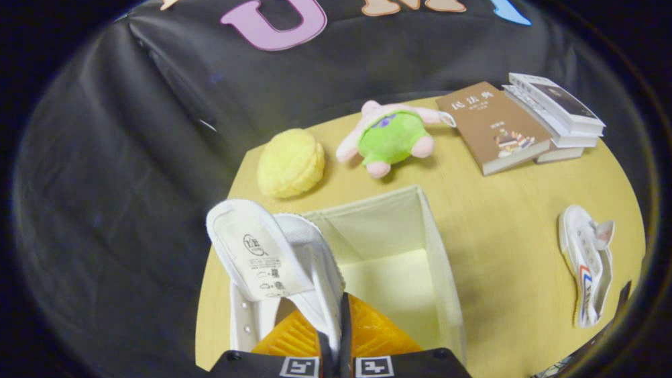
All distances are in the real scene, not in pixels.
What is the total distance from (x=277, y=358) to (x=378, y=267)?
0.27m

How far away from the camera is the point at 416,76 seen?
2.022 feet

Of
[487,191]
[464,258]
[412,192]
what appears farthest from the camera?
[487,191]

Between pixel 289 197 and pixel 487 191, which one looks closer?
pixel 487 191

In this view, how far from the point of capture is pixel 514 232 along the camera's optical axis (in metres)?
0.25

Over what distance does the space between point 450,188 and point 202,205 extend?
0.73 metres

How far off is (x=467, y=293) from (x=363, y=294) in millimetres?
153

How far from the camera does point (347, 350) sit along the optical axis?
2.82 inches

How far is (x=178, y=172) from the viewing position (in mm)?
600

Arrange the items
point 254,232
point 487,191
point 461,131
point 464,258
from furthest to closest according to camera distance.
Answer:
point 461,131
point 487,191
point 464,258
point 254,232

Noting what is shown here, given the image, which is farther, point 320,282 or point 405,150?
point 405,150

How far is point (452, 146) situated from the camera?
16.13 inches

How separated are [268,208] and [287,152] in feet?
0.53

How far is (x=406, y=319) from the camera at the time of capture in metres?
0.23

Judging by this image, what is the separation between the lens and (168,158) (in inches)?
22.63

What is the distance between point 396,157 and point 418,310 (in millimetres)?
286

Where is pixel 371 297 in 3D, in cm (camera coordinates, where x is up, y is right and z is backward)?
(-17.6, 5.1, -27.5)

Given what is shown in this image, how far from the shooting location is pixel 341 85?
67.3 cm

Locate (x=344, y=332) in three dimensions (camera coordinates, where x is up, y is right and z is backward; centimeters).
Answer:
(-8.1, 0.4, -8.8)

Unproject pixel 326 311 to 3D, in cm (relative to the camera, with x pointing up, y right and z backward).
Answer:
(-6.9, -0.5, -9.4)

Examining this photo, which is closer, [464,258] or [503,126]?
[464,258]

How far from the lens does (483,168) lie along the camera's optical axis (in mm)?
325

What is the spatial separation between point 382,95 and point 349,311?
764 millimetres
